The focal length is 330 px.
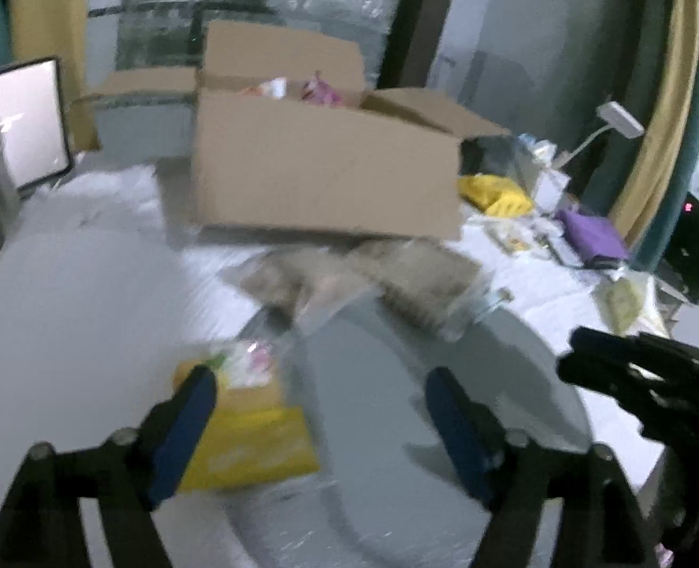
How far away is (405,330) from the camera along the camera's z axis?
0.25 meters

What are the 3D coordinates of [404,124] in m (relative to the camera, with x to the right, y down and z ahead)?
(0.054, -0.150, 0.279)

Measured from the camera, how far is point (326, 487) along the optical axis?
0.15 meters

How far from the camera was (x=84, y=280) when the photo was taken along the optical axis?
0.19 meters

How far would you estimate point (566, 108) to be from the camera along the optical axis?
72.6 cm

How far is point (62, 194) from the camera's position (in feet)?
0.81

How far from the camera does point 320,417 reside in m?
0.18

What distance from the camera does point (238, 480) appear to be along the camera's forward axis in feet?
0.37

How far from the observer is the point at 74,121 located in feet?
0.90

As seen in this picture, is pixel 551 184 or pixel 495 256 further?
pixel 551 184

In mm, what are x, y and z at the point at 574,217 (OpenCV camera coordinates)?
(434, -126, 508)

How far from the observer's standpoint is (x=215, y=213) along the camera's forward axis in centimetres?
21.1

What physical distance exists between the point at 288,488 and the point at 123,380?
112 mm

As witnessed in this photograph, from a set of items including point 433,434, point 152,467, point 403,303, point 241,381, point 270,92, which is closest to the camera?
point 152,467

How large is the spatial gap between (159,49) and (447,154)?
49.3 cm

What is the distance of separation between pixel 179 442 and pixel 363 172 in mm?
240

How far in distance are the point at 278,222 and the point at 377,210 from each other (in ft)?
0.28

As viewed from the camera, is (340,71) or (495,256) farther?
(340,71)

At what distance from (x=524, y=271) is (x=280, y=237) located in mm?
321

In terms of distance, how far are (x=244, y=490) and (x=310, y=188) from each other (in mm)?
208

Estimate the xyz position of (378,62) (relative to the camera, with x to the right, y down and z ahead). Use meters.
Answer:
(0.067, -0.429, 0.529)

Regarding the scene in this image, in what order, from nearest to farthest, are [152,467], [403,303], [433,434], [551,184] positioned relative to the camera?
[152,467] → [433,434] → [403,303] → [551,184]
